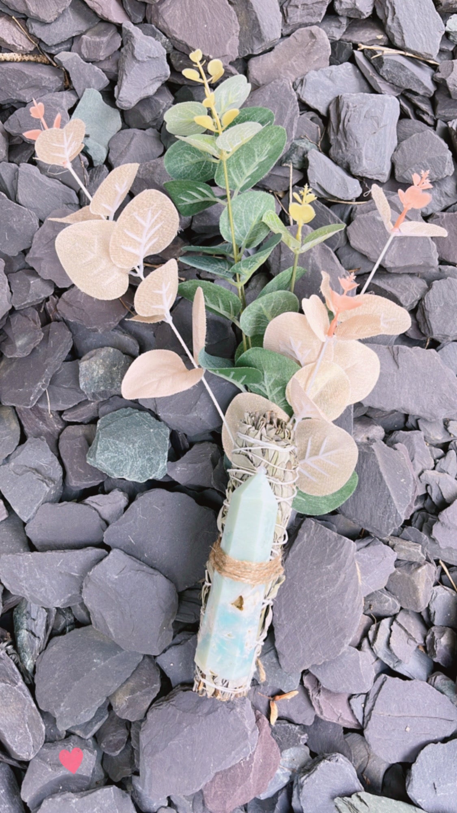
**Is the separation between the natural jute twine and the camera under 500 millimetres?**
Yes.

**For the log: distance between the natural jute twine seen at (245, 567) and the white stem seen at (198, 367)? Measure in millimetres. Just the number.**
81

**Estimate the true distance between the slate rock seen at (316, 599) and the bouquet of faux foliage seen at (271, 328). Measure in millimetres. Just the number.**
120

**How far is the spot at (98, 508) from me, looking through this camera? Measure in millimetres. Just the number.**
312

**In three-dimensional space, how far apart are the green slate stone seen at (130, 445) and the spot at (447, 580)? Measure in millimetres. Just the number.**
168

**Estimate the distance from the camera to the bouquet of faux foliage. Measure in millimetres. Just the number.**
283

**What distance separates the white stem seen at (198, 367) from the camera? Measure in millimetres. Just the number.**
287

